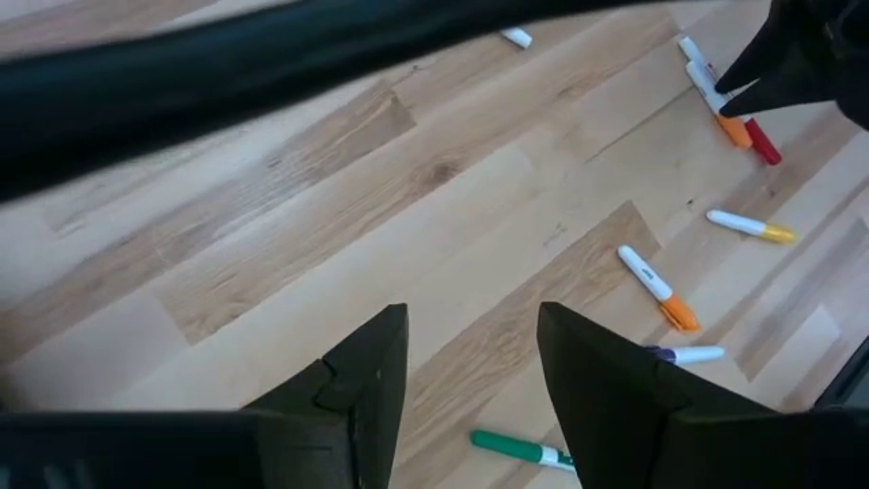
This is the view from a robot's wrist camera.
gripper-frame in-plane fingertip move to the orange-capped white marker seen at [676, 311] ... right: 0.167 m; down: 0.100 m
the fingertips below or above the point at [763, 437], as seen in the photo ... above
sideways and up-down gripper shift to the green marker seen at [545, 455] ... right: 0.059 m; down: 0.166 m
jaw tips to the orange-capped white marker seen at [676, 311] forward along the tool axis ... 0.194 m
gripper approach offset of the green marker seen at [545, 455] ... 0.123 m
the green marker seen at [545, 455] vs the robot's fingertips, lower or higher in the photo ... lower
